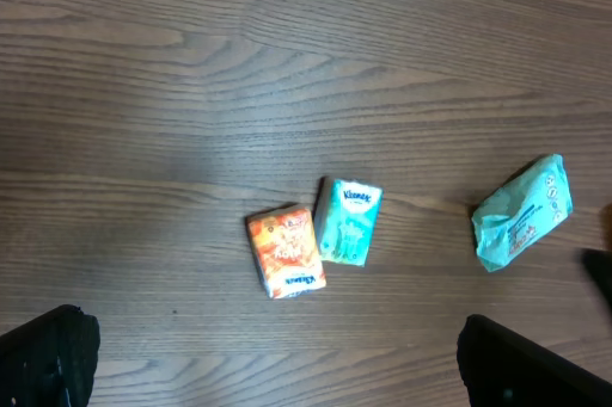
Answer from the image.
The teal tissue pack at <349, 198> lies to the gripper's right.
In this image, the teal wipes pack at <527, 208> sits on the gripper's right.
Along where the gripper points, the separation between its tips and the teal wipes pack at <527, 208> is 26.8 centimetres.
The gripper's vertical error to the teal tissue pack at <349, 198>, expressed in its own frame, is 8.1 centimetres down.
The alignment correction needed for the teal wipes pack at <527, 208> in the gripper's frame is 25.1 centimetres right and 11.0 centimetres down.
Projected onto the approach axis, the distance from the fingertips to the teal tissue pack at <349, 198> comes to 23.1 centimetres.
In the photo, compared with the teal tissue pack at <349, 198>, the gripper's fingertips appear lower.
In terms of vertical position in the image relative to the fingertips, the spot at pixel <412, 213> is further up.
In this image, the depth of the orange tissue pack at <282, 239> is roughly 32.7 centimetres.
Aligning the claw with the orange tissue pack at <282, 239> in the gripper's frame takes 0.6 centimetres right and 10.7 centimetres down.
